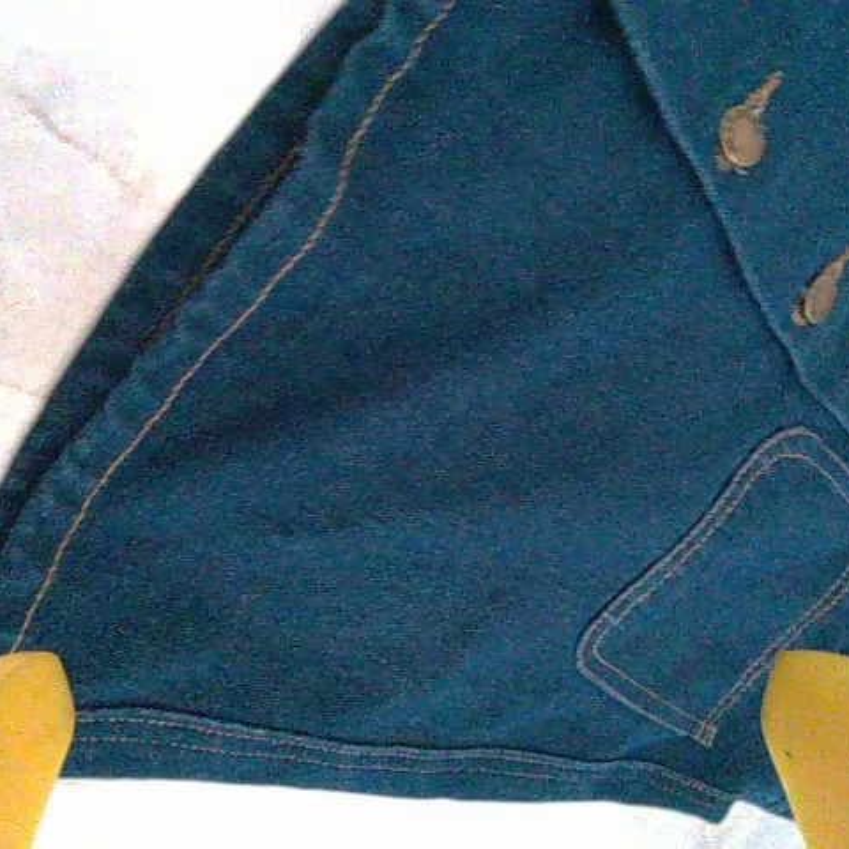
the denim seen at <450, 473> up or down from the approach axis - down
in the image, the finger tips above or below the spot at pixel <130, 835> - above
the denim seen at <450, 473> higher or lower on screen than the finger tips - higher
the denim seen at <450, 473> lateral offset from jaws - 0.011 meters right
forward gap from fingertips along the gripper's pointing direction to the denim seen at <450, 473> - 0.111 meters
